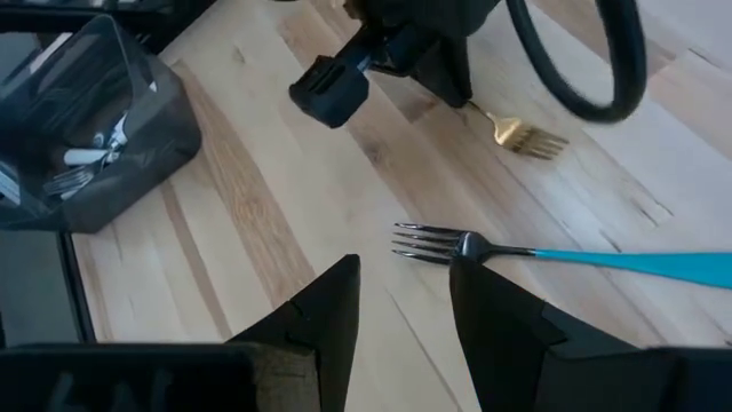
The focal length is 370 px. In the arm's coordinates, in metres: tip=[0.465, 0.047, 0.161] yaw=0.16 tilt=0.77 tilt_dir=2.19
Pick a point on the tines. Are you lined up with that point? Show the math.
Tines: at (528, 140)
Going straight down, the gripper lands at: (483, 304)
Error right in the picture ≈ 0.042 m
Error up in the picture ≈ 0.112 m
Picture right, in the arm's axes = (cos(yaw), sin(yaw)) = (cos(0.16), sin(0.16)) = (0.987, 0.159)
Picture up, in the arm's axes = (-sin(yaw), cos(yaw)) = (-0.159, 0.987)
Move = error right * picture right + error up * picture up = 0.042 * (0.987, 0.159) + 0.112 * (-0.159, 0.987) = (0.024, 0.117) m
New position = tip + move = (0.465, 0.047) + (0.024, 0.117) = (0.489, 0.164) m
Length of the move = sqrt(0.024^2 + 0.117^2) = 0.119 m
Lined up (within 0.02 m)? 0.119 >= 0.02, so no
